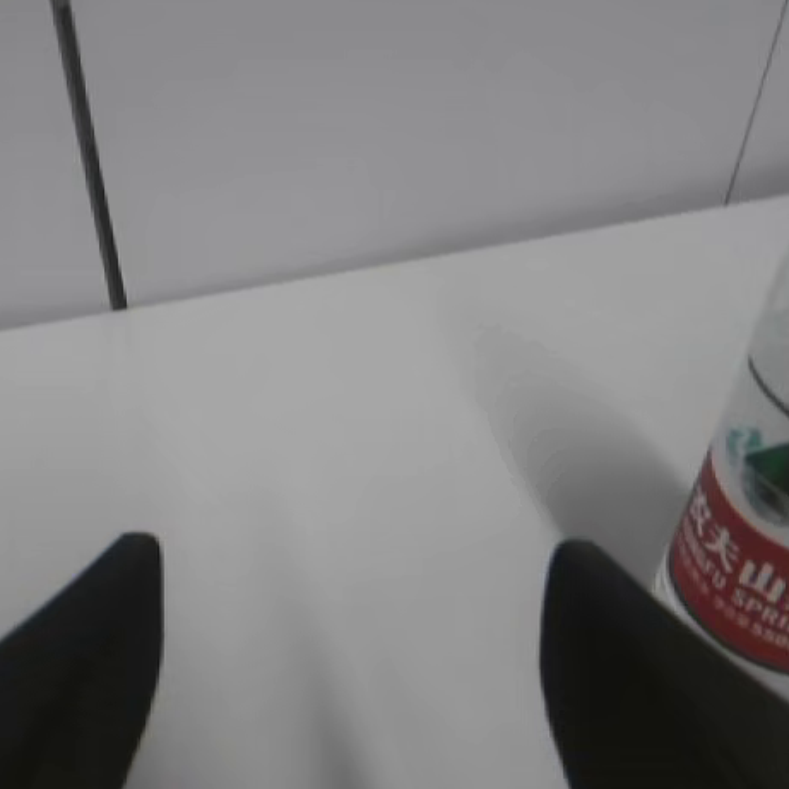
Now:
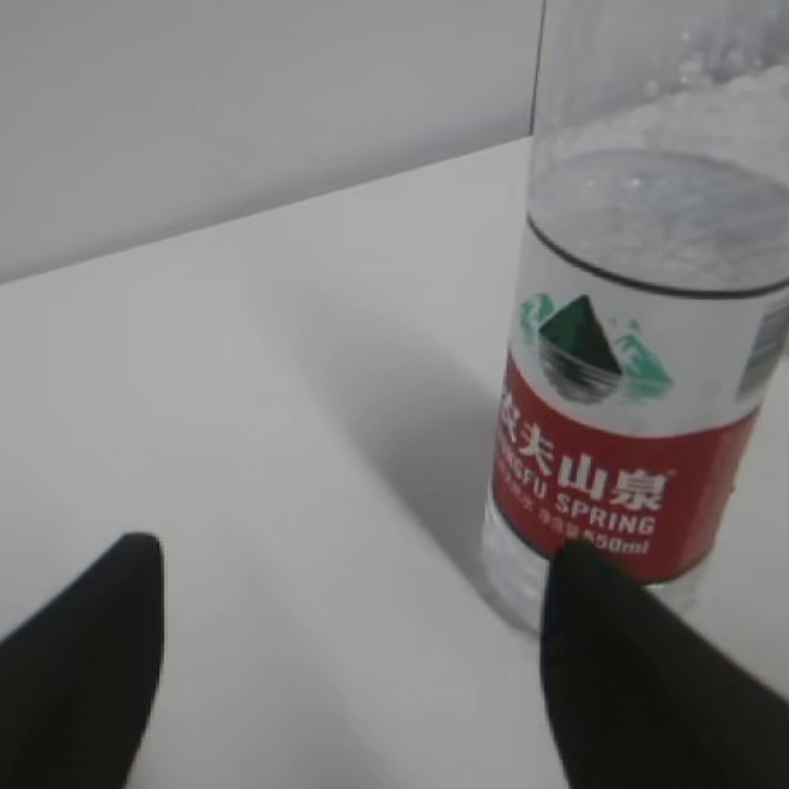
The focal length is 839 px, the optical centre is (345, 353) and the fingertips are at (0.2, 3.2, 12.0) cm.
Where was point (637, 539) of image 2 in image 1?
out of view
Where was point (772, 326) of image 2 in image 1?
out of view
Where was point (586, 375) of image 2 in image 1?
[783, 503]
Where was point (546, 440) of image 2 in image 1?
[733, 544]
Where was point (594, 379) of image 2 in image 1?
out of view
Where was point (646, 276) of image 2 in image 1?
out of view
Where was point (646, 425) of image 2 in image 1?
out of view
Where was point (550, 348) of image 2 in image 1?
[753, 474]
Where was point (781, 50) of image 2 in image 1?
out of view
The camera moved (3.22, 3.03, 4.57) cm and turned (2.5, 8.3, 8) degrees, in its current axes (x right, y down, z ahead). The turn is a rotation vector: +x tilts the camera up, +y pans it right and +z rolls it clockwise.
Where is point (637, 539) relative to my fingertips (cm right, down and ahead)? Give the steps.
Match in image 1: out of view, so can't triangulate
Estimated depth ≈ 20.8 cm
Right of the camera = (x - centre x) × depth / focal length = (637 - 345) × 20.8 / 839 = 7.2 cm
Down from the camera = (y - centre y) × depth / focal length = (539 - 353) × 20.8 / 839 = 4.6 cm
Offset = (right, down, depth) - fingertips = (7.2, 4.6, 20.8) - (0.2, 3.2, 12.0) = (7.0, 1.4, 8.8) cm
Is that point where the fingertips would close? no
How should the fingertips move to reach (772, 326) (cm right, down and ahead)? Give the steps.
Match in image 1: out of view, so can't triangulate
Estimated depth ≈ 17.8 cm
Right of the camera = (x - centre x) × depth / focal length = (772 - 345) × 17.8 / 839 = 9.1 cm
Down from the camera = (y - centre y) × depth / focal length = (326 - 353) × 17.8 / 839 = -0.6 cm
Offset = (right, down, depth) - fingertips = (9.1, -0.6, 17.8) - (0.2, 3.2, 12.0) = (8.9, -3.8, 5.8) cm
Is that point where the fingertips would close? no
